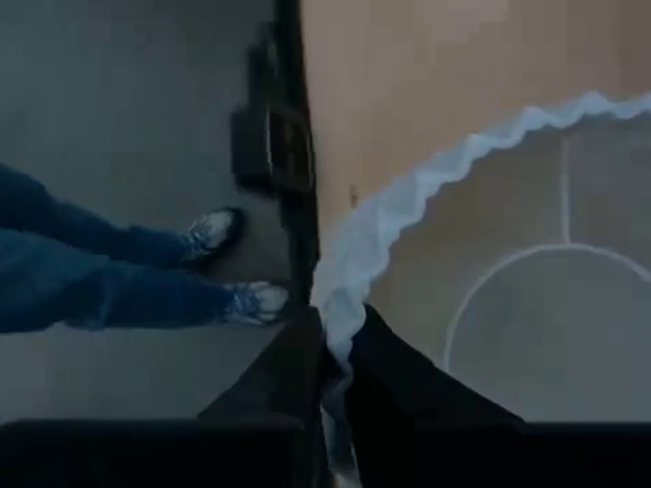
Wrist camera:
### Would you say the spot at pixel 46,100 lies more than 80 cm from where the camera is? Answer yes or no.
yes

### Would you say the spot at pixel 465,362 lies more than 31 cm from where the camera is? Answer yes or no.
no

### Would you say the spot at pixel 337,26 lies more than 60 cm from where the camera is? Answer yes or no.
no

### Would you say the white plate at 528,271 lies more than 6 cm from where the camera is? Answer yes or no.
yes

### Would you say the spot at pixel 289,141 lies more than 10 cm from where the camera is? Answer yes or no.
yes

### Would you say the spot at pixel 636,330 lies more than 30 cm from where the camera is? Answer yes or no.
no

